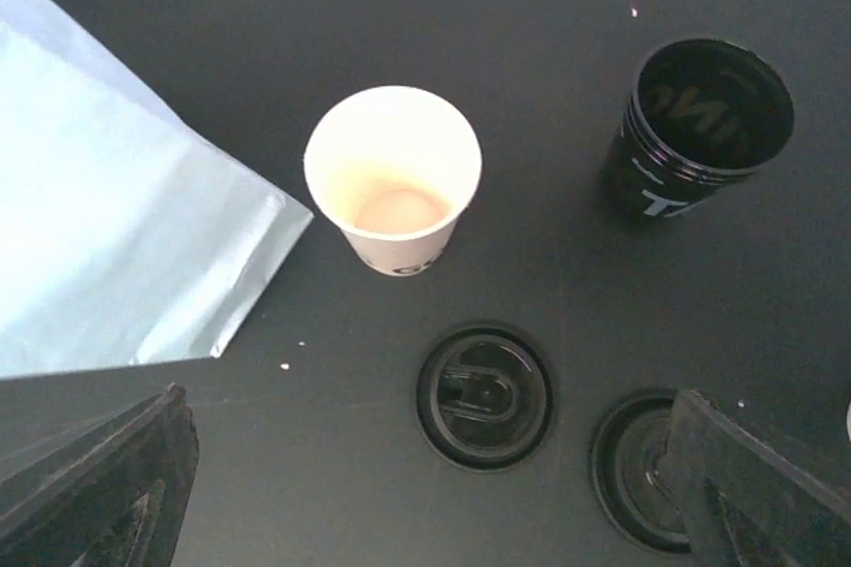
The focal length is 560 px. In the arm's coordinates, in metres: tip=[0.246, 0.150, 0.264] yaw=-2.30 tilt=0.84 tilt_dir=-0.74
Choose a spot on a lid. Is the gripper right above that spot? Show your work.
Lid: pixel (484, 389)
Going straight down, the gripper lands at: (420, 444)
Error right in the image: about 0.037 m
Error up in the image: about 0.030 m
Image right, in the arm's axes = (cos(yaw), sin(yaw)) = (cos(-2.30), sin(-2.30)) = (-0.666, -0.746)
Image up, in the arm's axes = (-sin(yaw), cos(yaw)) = (0.746, -0.666)
Move = error right * image right + error up * image up = 0.037 * (-0.666, -0.746) + 0.030 * (0.746, -0.666) = (-0.002, -0.048) m
Goal = tip + move = (0.246, 0.150) + (-0.002, -0.048) = (0.244, 0.102) m
Length of the move = sqrt((-0.002)^2 + (-0.048)^2) = 0.048 m
Lined up (within 0.02 m)? 0.048 >= 0.02, so no
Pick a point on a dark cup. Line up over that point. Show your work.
Dark cup: pixel (710, 110)
Going straight down, the gripper lands at: (420, 444)
Error right in the image: about 0.183 m
Error up in the image: about 0.197 m
Image right, in the arm's axes = (cos(yaw), sin(yaw)) = (cos(-2.30), sin(-2.30)) = (-0.666, -0.746)
Image up, in the arm's axes = (-sin(yaw), cos(yaw)) = (0.746, -0.666)
Move = error right * image right + error up * image up = 0.183 * (-0.666, -0.746) + 0.197 * (0.746, -0.666) = (0.025, -0.268) m
Goal = tip + move = (0.246, 0.150) + (0.025, -0.268) = (0.271, -0.118) m
Length of the move = sqrt(0.025^2 + (-0.268)^2) = 0.269 m
Lined up to begin with (within 0.02 m)? 0.269 >= 0.02, so no
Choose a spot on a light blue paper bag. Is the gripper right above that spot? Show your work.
Light blue paper bag: pixel (126, 245)
Going straight down, the gripper lands at: (420, 444)
Error right in the image: about -0.117 m
Error up in the image: about 0.070 m
Image right, in the arm's axes = (cos(yaw), sin(yaw)) = (cos(-2.30), sin(-2.30)) = (-0.666, -0.746)
Image up, in the arm's axes = (-sin(yaw), cos(yaw)) = (0.746, -0.666)
Move = error right * image right + error up * image up = -0.117 * (-0.666, -0.746) + 0.070 * (0.746, -0.666) = (0.130, 0.041) m
Goal = tip + move = (0.246, 0.150) + (0.130, 0.041) = (0.376, 0.191) m
Length of the move = sqrt(0.130^2 + 0.041^2) = 0.136 m
Lined up (within 0.02 m)? 0.136 >= 0.02, so no
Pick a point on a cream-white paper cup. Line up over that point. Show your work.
Cream-white paper cup: pixel (393, 157)
Going straight down, the gripper lands at: (420, 444)
Error right in the image: about -0.018 m
Error up in the image: about 0.164 m
Image right, in the arm's axes = (cos(yaw), sin(yaw)) = (cos(-2.30), sin(-2.30)) = (-0.666, -0.746)
Image up, in the arm's axes = (-sin(yaw), cos(yaw)) = (0.746, -0.666)
Move = error right * image right + error up * image up = -0.018 * (-0.666, -0.746) + 0.164 * (0.746, -0.666) = (0.134, -0.096) m
Goal = tip + move = (0.246, 0.150) + (0.134, -0.096) = (0.380, 0.054) m
Length of the move = sqrt(0.134^2 + (-0.096)^2) = 0.165 m
Lined up to begin with (within 0.02 m)? 0.165 >= 0.02, so no
